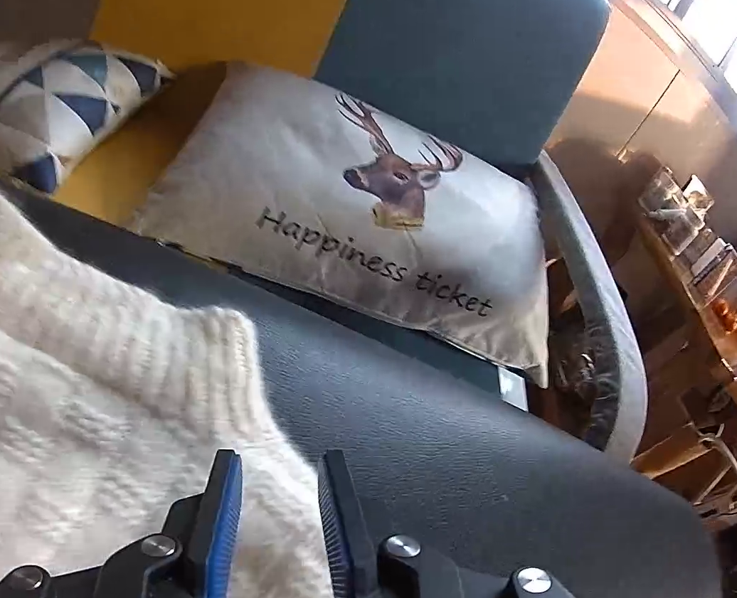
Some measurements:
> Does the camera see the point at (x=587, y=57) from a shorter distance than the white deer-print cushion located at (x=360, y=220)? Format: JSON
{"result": false}
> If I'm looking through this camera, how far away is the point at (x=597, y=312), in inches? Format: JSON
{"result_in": 17.3}
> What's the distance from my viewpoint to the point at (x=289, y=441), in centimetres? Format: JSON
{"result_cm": 16.4}
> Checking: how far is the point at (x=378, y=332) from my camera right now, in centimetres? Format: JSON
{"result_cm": 48.7}
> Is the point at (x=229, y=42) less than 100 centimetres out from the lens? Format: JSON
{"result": true}
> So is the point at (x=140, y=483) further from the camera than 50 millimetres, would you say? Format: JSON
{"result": true}
